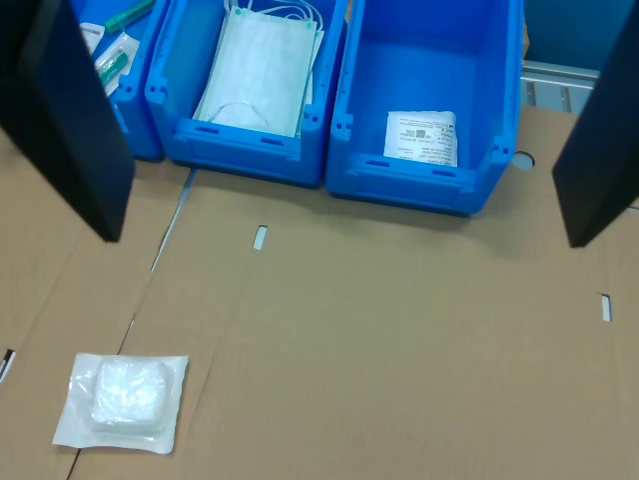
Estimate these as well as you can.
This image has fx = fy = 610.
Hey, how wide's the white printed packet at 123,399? 8.4cm
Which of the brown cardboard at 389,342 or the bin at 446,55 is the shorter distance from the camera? the brown cardboard
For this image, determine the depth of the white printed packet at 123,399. 44.5cm
